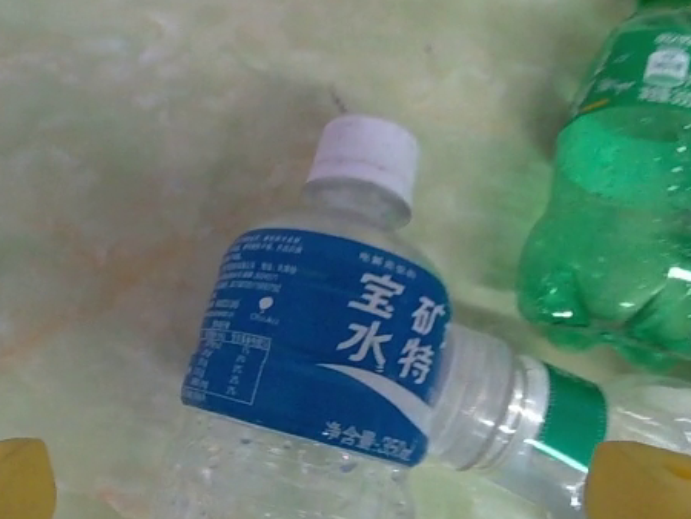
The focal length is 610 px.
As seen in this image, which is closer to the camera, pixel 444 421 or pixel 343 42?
pixel 444 421

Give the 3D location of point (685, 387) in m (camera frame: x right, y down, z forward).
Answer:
(0.102, 0.038, 0.186)

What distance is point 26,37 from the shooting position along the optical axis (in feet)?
0.61

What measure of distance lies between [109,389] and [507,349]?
0.389 ft

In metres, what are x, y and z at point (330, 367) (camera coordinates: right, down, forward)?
(-0.003, 0.024, 0.133)

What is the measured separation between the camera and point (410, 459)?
0.14m

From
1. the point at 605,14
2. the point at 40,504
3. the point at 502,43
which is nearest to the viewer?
the point at 40,504

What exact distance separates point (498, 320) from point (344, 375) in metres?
0.10

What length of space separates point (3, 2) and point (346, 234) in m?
0.14

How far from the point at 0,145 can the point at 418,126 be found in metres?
0.14

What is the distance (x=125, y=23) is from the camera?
199mm

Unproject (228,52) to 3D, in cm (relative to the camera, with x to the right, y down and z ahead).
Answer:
(-4.1, -7.3, 20.8)

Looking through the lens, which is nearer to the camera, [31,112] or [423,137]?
[31,112]

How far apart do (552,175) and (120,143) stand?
150 millimetres

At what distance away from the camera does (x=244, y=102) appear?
20.6 centimetres

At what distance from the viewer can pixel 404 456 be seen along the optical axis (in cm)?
14.1

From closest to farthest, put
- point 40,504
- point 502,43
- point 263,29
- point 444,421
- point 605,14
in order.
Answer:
point 40,504
point 444,421
point 263,29
point 502,43
point 605,14

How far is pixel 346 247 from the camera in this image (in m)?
0.14

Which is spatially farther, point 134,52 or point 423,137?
point 423,137

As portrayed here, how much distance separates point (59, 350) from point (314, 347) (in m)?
0.09

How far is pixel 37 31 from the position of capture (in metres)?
0.19

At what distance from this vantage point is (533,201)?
23.4cm

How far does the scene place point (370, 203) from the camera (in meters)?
0.17
